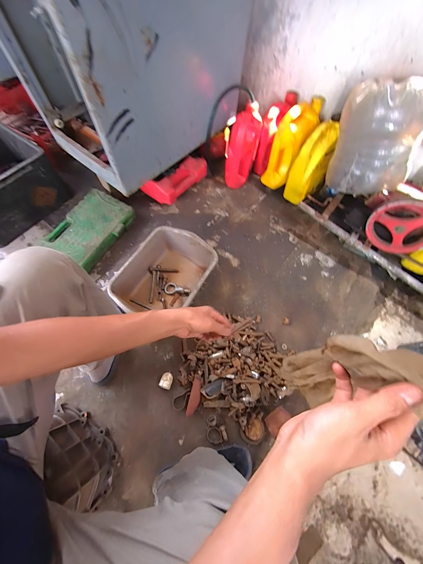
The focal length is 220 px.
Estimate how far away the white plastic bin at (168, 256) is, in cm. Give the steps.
Edges: (194, 233), (124, 313)
Physical span ≈ 38.4 cm
Span in pixels = √((194 − 124)² + (313 − 233)²) = 106 px
Distance from the camera = focal length × physical span ÷ span in pixels = 220 × 38.4 ÷ 106 = 79.7 cm
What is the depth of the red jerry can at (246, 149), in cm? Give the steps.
Edges: (250, 102), (229, 188)
Physical span ≈ 40.0 cm
Span in pixels = √((250 − 229)² + (188 − 102)²) = 89 px
Distance from the camera = focal length × physical span ÷ span in pixels = 220 × 40.0 ÷ 89 = 98.9 cm
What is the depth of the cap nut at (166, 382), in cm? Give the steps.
Edges: (169, 372), (163, 389)
Physical span ≈ 5.8 cm
Span in pixels = √((169 − 163)² + (389 − 372)²) = 18 px
Distance from the camera = focal length × physical span ÷ span in pixels = 220 × 5.8 ÷ 18 = 70.9 cm
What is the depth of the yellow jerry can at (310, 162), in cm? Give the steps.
Edges: (333, 120), (291, 203)
Physical span ≈ 40.5 cm
Span in pixels = √((333 − 291)² + (203 − 120)²) = 93 px
Distance from the camera = focal length × physical span ÷ span in pixels = 220 × 40.5 ÷ 93 = 95.8 cm
